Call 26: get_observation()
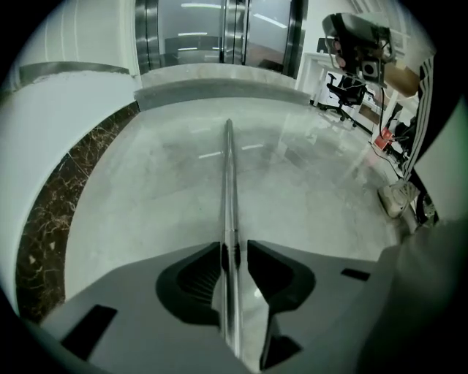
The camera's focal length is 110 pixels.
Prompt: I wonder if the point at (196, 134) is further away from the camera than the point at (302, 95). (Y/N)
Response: N

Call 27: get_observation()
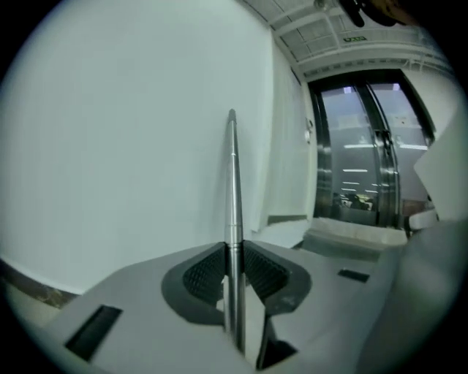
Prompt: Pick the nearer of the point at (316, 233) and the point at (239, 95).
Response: the point at (239, 95)

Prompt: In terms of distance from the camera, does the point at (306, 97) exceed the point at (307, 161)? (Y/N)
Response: Y

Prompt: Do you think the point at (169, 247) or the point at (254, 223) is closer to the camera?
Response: the point at (169, 247)

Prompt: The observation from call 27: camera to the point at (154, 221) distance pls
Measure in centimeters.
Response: 19.8 centimeters

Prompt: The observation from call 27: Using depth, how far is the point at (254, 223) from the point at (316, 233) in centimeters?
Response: 101.7 centimeters

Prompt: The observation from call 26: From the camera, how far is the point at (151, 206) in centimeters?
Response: 17.9 centimeters

